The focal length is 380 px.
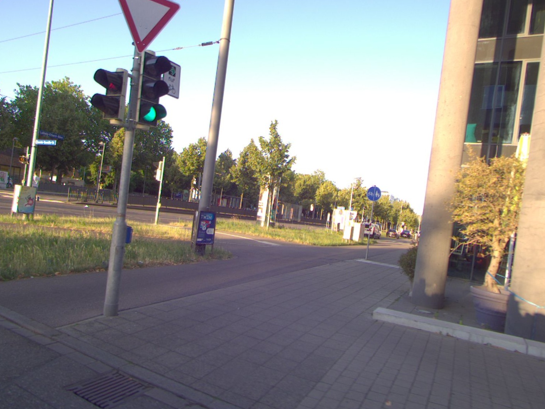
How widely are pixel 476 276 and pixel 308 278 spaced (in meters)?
7.00

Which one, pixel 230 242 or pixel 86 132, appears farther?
pixel 86 132

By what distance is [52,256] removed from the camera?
6898 mm

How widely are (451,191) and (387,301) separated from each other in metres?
2.42

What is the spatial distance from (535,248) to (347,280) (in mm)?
4727

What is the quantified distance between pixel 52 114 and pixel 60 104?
1628 millimetres

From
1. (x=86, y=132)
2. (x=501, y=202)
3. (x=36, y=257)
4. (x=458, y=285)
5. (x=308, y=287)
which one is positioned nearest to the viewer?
(x=501, y=202)

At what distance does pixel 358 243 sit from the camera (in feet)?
93.0

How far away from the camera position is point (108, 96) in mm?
4529

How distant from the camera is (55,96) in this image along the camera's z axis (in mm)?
57253

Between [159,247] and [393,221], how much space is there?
2885 inches

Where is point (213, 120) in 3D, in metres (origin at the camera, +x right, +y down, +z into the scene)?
(-1.62, -2.21, 10.64)

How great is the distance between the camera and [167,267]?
28.3 ft

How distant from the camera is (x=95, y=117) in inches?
2406

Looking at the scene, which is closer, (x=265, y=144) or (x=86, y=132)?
(x=265, y=144)

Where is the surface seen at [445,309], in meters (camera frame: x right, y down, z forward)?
(3.52, 2.06, 7.78)

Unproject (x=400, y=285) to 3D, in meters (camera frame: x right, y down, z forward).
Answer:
(3.39, 2.07, 10.20)

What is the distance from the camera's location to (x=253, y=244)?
15739 millimetres

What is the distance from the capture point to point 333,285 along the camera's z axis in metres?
8.70

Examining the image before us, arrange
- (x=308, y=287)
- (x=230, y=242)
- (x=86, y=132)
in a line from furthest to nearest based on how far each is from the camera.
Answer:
1. (x=86, y=132)
2. (x=230, y=242)
3. (x=308, y=287)

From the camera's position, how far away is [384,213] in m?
62.3

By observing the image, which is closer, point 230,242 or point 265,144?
point 230,242

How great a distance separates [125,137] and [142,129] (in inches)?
10.2
